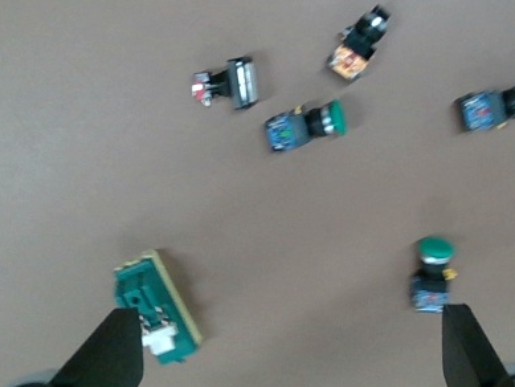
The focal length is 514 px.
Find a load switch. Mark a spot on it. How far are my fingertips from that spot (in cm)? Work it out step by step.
Where the fingertips would meet: pixel (292, 314), depth ≈ 16.4 cm
Load switch: pixel (160, 305), depth ≈ 54.0 cm
Forward = object depth - fingertip depth = 54.0 - 16.4 = 37.6 cm
Right of the fingertips ≈ -16.4 cm
Down from the fingertips ≈ 12.8 cm
Total distance = sqrt(forward^2 + right^2 + down^2) = sqrt(37.6^2 + (-16.4)^2 + 12.8^2) = 43.0 cm
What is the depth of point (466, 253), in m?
0.574
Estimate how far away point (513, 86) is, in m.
0.537
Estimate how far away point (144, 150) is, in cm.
54.9
